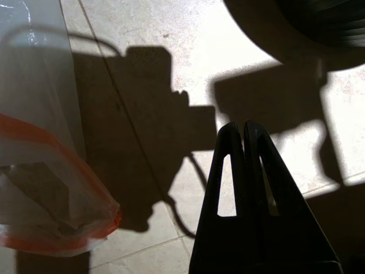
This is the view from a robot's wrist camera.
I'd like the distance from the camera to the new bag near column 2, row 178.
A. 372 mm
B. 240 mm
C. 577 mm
A
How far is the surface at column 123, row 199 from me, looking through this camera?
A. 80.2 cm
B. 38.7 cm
B
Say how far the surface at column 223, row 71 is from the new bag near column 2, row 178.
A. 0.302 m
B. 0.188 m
A
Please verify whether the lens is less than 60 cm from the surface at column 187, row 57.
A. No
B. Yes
B
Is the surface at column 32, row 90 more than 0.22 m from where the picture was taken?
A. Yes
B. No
A
